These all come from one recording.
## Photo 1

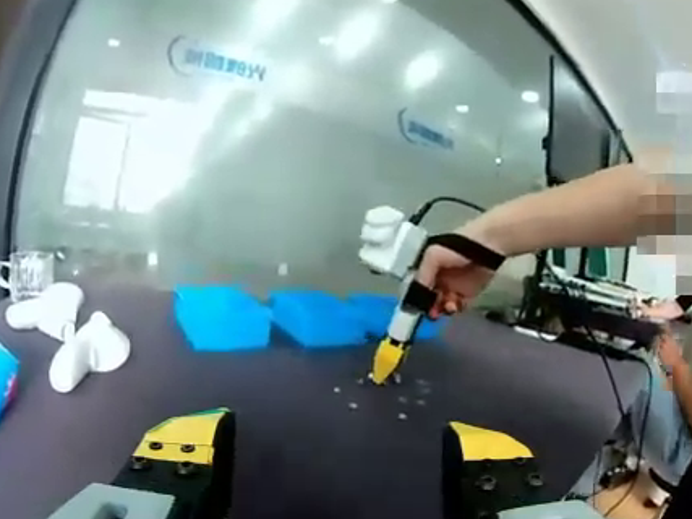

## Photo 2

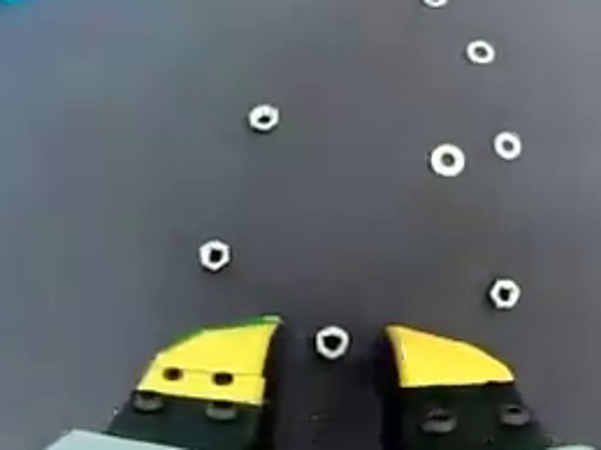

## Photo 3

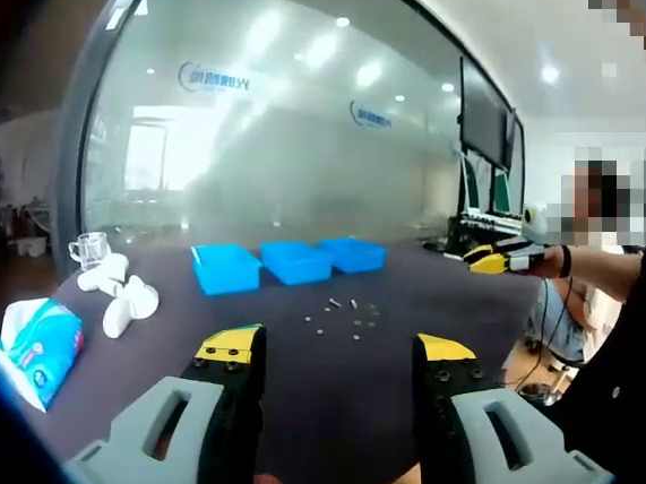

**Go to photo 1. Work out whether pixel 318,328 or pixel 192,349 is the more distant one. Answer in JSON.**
{"value": "pixel 318,328"}

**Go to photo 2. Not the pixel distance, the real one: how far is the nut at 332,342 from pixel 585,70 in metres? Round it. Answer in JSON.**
{"value_m": 0.13}

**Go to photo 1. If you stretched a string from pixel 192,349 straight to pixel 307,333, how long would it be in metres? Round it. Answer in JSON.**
{"value_m": 0.17}

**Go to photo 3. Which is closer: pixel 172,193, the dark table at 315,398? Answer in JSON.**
{"value": "dark table at 315,398"}

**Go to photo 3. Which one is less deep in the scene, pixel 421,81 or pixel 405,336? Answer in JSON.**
{"value": "pixel 405,336"}

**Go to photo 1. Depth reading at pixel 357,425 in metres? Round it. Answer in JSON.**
{"value_m": 0.29}

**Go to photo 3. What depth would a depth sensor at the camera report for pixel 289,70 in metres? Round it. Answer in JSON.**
{"value_m": 0.66}

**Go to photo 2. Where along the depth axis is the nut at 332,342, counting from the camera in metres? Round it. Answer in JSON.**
{"value_m": 0.13}

